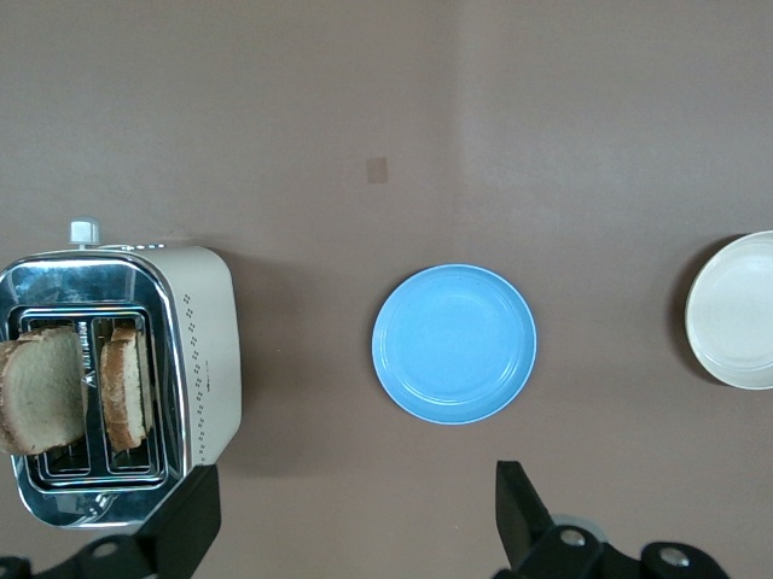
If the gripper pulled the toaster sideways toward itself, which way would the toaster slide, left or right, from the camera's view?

Right.

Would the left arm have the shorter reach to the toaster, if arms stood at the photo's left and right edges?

Yes.

